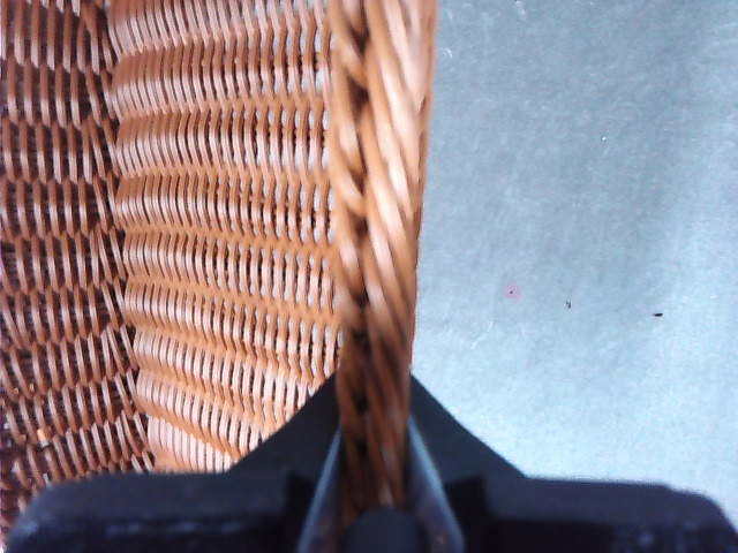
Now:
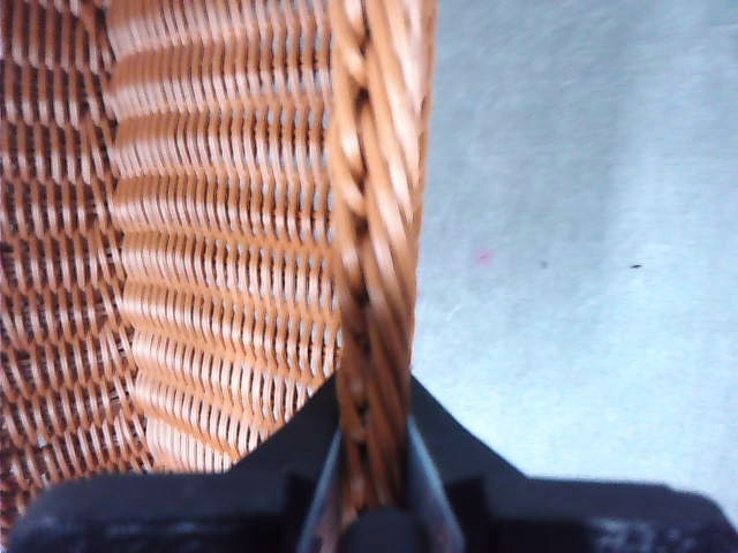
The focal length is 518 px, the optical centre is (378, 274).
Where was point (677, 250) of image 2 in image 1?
[698, 303]
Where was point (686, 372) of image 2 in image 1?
[700, 422]
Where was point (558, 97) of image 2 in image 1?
[595, 150]
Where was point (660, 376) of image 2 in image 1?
[674, 423]
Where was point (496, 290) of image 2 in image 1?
[521, 325]
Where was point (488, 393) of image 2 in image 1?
[505, 423]
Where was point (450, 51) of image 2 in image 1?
[497, 101]
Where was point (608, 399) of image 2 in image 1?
[621, 441]
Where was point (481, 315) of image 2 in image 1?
[504, 346]
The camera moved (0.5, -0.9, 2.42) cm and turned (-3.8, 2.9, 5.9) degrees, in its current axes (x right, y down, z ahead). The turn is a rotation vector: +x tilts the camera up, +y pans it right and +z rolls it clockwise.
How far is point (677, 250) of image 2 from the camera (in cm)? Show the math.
Match in image 1: (698, 303)
Lens distortion: small
With the camera's turn undone = (698, 303) rotated by (3.8, -2.9, -5.9) degrees = (663, 238)
Shift in x = 663 − 677 = -14 px
Pixels from centre = 663 − 378 = 285 px
Depth = (focal length × move right − pixels from centre × move ahead) ÷ shift = (518 × 0.5 − 285 × 2.42) ÷ (-14) = (259 − 689.7) ÷ (-14) = -430.7 ÷ (-14) = 30.8 cm
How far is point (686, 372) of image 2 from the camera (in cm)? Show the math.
Match in image 1: (700, 422)
Lens distortion: small
With the camera's turn undone = (700, 422) rotated by (3.8, -2.9, -5.9) degrees = (672, 351)
Shift in y = 351 − 372 = -21 px
Pixels from centre = 351 − 274 = 77 px
Depth = (focal length × move down − pixels from centre × move ahead) ÷ shift = (518 × (-0.9) − 77 × 2.42) ÷ (-21) = (-466.2 − 186.34) ÷ (-21) = -652.54 ÷ (-21) = 31.1 cm
